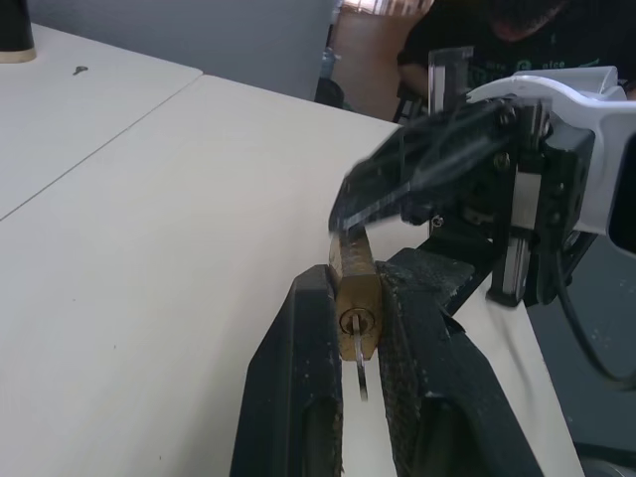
5.9 centimetres: is pixel 388,320 farther than that from the camera? Return JSON.
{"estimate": true}
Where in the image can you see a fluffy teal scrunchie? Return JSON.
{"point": null}
At which pixel can you see a key, and how far away, in cm? Return JSON.
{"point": [360, 365], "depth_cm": 9.1}
Is pixel 534,150 in front of pixel 325,307, as seen from the camera? Return JSON.
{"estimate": false}
